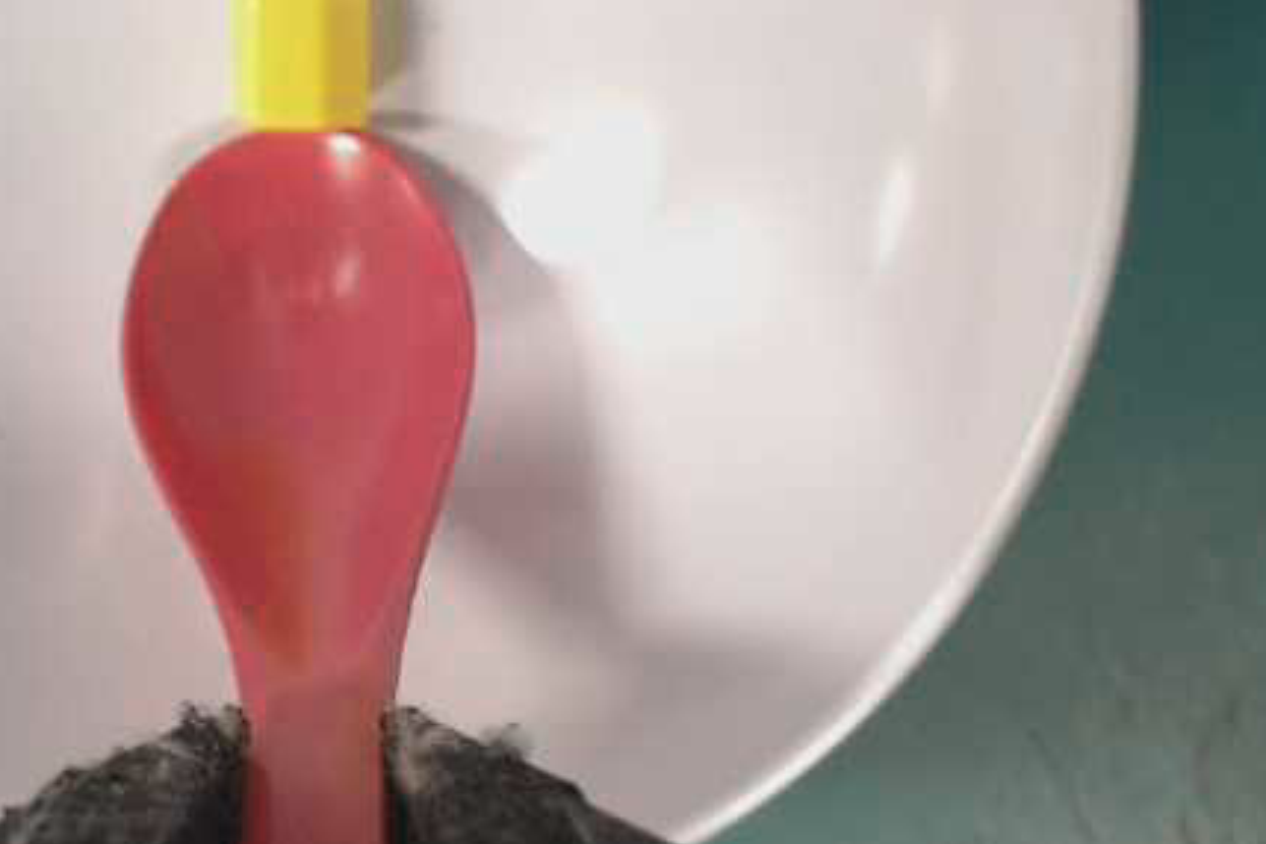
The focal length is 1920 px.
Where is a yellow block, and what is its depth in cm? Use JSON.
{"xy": [299, 54], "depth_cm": 20.9}
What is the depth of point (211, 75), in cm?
22.2
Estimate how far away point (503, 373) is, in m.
0.223
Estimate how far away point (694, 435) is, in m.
0.205
